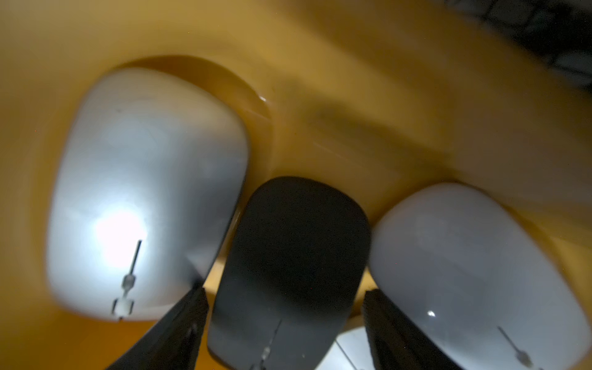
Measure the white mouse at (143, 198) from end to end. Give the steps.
True size ≈ 9.3 cm
Endpoints: (106, 319), (180, 79)
Size in the image = √((180 − 106)² + (319 − 79)²) = 251 px
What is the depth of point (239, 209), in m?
0.095
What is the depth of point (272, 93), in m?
0.079
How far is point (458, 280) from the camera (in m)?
0.081
